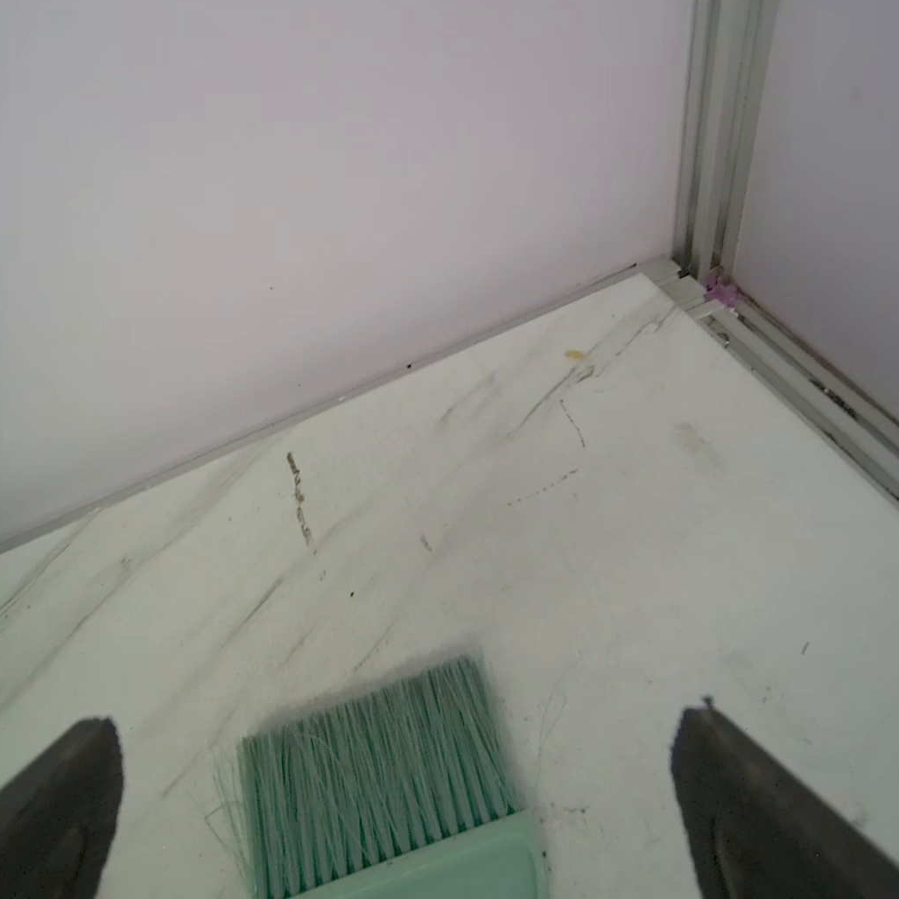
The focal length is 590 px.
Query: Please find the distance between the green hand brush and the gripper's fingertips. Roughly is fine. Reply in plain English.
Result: About 19 cm.
